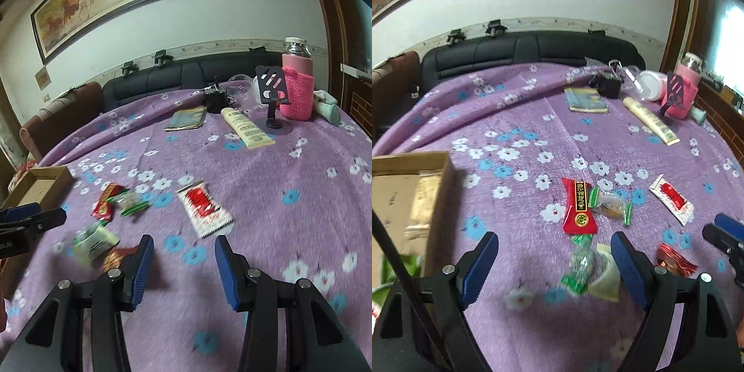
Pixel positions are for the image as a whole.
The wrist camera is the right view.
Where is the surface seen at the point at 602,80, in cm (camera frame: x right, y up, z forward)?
(10.5, 24.8, 35.1)

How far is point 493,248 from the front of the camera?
0.329 feet

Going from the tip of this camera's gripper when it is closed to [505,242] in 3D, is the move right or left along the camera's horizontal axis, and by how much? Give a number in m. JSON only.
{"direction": "left", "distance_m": 0.048}

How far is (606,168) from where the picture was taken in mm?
230

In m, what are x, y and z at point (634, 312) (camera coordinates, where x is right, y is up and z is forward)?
(0.075, -0.121, 0.125)

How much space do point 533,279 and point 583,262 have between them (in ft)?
0.159

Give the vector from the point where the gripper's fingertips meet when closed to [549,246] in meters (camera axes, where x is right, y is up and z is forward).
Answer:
(-0.005, -0.022, 0.034)

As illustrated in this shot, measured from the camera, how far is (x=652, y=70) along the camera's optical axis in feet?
4.145

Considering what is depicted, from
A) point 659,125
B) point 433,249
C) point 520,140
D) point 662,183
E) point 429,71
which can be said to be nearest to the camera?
point 433,249

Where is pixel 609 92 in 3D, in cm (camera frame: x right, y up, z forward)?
(12.4, 22.0, 36.3)

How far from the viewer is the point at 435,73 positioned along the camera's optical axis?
899 mm

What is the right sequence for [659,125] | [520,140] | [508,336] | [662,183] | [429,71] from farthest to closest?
[429,71] → [659,125] → [520,140] → [662,183] → [508,336]

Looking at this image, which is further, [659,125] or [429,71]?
[429,71]

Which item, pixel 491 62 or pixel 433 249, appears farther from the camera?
pixel 491 62

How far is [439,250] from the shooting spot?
14.4cm

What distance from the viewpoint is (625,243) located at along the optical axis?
95 mm

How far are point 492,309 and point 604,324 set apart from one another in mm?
102

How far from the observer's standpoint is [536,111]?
30.7 cm

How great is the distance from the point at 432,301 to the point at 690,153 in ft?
1.340

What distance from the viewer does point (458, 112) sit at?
0.268 meters

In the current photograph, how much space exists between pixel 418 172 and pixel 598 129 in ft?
0.953

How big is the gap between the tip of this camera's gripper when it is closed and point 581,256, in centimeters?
3.8

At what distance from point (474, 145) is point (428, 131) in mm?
109

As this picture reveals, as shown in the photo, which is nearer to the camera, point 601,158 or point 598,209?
point 598,209

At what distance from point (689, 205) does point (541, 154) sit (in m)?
0.218

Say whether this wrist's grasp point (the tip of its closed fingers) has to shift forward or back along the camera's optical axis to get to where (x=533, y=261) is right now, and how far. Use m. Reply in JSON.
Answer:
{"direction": "forward", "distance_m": 0.023}

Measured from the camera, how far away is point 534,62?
1019 millimetres
